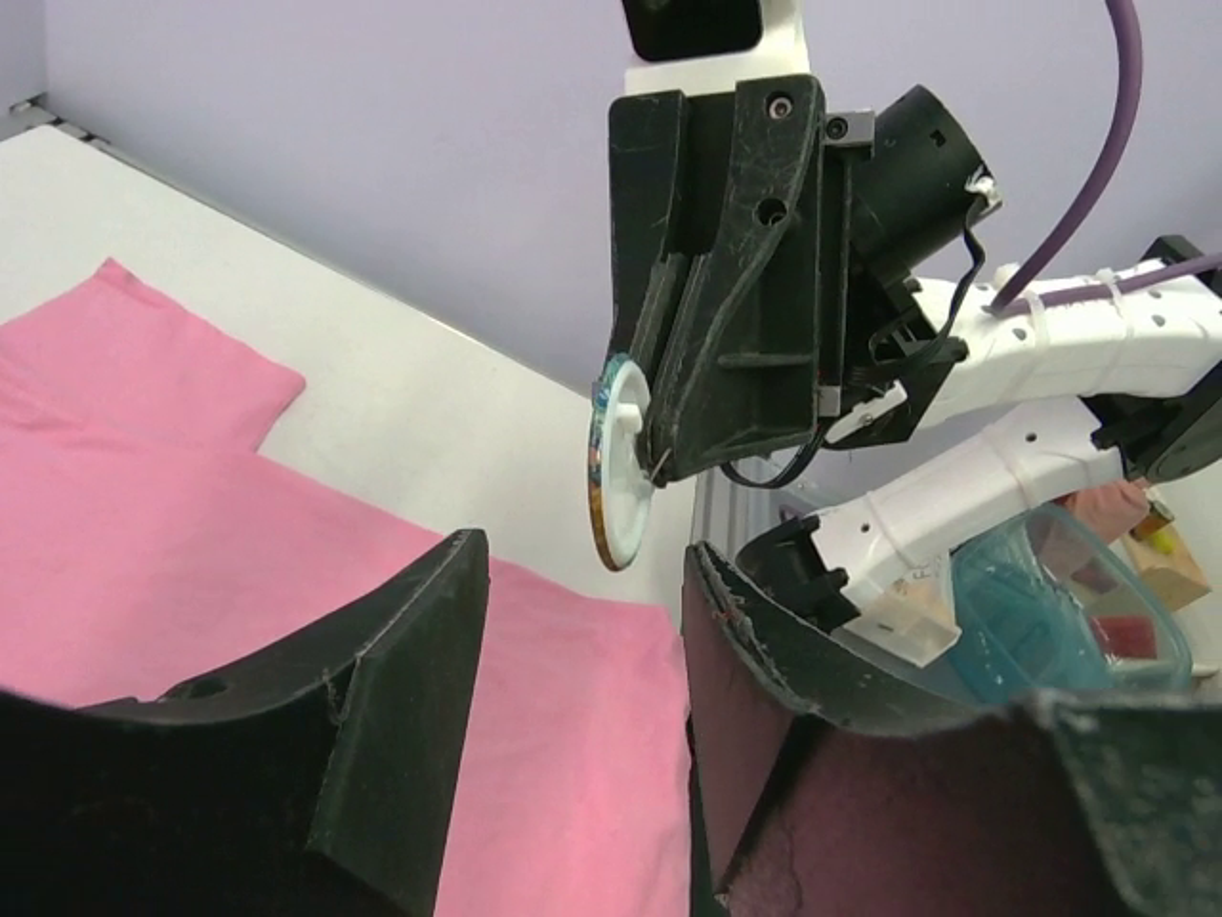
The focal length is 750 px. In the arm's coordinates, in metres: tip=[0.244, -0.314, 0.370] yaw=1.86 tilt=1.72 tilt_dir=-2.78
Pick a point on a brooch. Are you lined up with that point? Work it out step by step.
Brooch: at (615, 469)
Spot straight below the gripper: (581, 553)
Gap right in the picture: about -0.001 m
Gap up in the picture: about 0.007 m
Picture right, in the arm's axes = (cos(yaw), sin(yaw)) = (cos(1.86), sin(1.86)) = (-0.285, 0.958)
Picture up, in the arm's axes = (-sin(yaw), cos(yaw)) = (-0.958, -0.285)
Move = gap right * picture right + gap up * picture up = -0.001 * (-0.285, 0.958) + 0.007 * (-0.958, -0.285) = (-0.006, -0.003) m
Target = tip + move = (0.244, -0.314) + (-0.006, -0.003) = (0.238, -0.317) m
Distance to move = sqrt((-0.006)^2 + (-0.003)^2) = 0.007 m
Lined up (within 0.02 m)? 0.007 < 0.02, so yes
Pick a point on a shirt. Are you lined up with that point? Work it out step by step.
Shirt: at (191, 516)
Spot straight below the gripper: (581, 553)
Gap right in the picture: about -0.142 m
Gap up in the picture: about 0.247 m
Picture right, in the arm's axes = (cos(yaw), sin(yaw)) = (cos(1.86), sin(1.86)) = (-0.285, 0.958)
Picture up, in the arm's axes = (-sin(yaw), cos(yaw)) = (-0.958, -0.285)
Move = gap right * picture right + gap up * picture up = -0.142 * (-0.285, 0.958) + 0.247 * (-0.958, -0.285) = (-0.196, -0.206) m
Target = tip + move = (0.244, -0.314) + (-0.196, -0.206) = (0.048, -0.520) m
Distance to move = sqrt((-0.196)^2 + (-0.206)^2) = 0.284 m
Lined up (within 0.02 m)? 0.284 >= 0.02, so no
